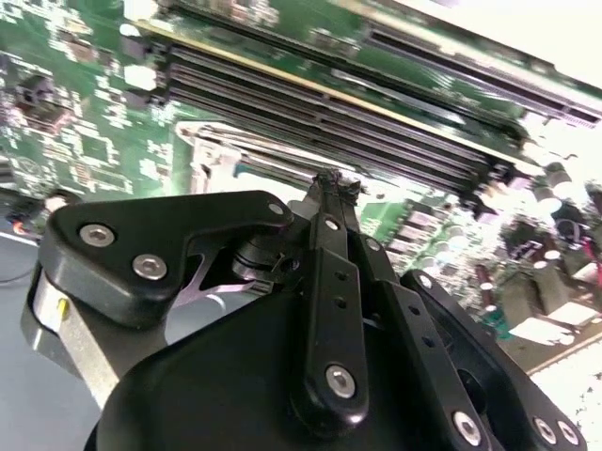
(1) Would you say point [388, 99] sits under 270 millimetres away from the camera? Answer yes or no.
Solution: Yes
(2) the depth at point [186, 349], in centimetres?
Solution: Roughly 6.4 centimetres
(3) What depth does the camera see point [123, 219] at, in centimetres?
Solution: Roughly 8.0 centimetres
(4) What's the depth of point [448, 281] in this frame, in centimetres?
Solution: Roughly 21.5 centimetres
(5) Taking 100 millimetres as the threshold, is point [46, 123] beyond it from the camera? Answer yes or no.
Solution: Yes
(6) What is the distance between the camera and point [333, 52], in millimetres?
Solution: Roughly 135 millimetres
